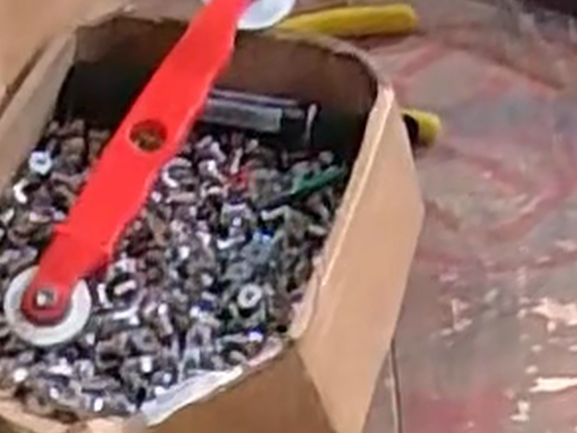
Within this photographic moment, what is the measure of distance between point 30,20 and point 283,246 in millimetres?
162

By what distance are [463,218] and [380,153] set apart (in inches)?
2.85

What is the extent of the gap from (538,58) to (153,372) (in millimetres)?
275

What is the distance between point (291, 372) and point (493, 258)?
0.143m

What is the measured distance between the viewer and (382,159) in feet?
1.622

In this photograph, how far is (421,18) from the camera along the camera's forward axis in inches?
24.72

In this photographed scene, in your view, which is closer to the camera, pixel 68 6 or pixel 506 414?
pixel 506 414

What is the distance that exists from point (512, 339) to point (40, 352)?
187 mm

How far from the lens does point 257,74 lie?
53.6 centimetres

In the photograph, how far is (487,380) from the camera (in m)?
0.486

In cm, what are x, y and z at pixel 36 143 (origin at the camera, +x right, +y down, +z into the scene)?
(-11.0, -3.2, 53.7)

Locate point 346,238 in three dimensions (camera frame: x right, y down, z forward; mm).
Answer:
(22, 8, 455)

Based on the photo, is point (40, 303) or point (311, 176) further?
point (311, 176)

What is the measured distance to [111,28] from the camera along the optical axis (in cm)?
54.7

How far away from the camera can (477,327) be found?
50.2cm

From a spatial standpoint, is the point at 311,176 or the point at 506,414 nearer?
the point at 506,414

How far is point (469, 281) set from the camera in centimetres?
52.1

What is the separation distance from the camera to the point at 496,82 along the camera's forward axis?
1.998 feet

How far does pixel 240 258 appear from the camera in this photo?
0.499 m

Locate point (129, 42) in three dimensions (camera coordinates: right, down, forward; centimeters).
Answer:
(-7.3, -7.9, 55.5)

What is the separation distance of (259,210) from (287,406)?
11.0 cm
